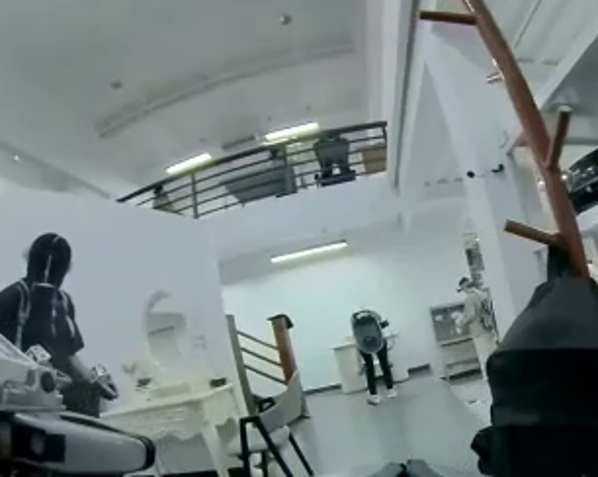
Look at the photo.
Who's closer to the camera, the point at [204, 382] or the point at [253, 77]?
That would be the point at [204, 382].
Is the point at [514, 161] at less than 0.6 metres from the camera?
No
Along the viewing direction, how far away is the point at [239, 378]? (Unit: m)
Its depth is about 2.41 metres.
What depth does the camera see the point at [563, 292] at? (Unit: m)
It's roughly 0.26 metres from the lens.
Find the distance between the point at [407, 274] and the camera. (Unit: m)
4.19 metres from the camera.
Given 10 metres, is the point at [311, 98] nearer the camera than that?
Yes
